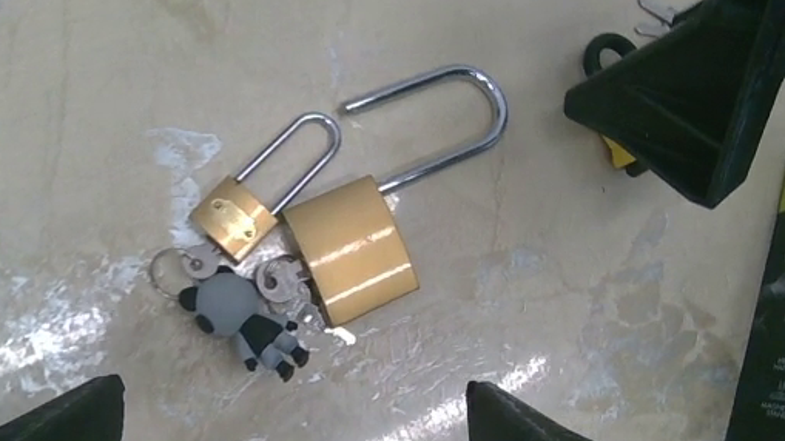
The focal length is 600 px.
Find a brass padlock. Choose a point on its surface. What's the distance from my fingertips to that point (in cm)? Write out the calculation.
Where the fingertips would meet: at (292, 395), depth: about 14.8 cm
Brass padlock: at (232, 215), depth: about 25.7 cm
Ahead = object depth - fingertip depth = 25.7 - 14.8 = 10.9 cm
Right of the fingertips: about -3.2 cm
Down from the fingertips: about -5.9 cm
Straight-line distance = sqrt(ahead^2 + right^2 + down^2) = sqrt(10.9^2 + (-3.2)^2 + (-5.9)^2) = 12.8 cm
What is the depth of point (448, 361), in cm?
29.1
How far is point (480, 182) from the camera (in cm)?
29.7
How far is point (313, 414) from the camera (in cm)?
27.6
